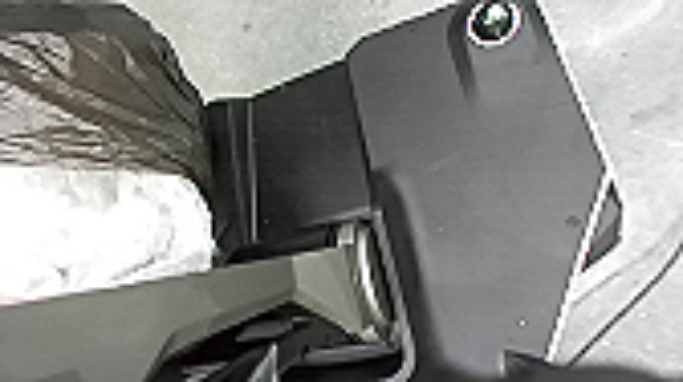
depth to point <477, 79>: 0.440 m.
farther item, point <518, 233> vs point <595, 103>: Point <595, 103>.
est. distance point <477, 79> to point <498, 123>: 0.060 m.
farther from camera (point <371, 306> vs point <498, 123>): Point <498, 123>.
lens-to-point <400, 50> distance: 0.474 m.
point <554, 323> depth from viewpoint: 0.374 m.
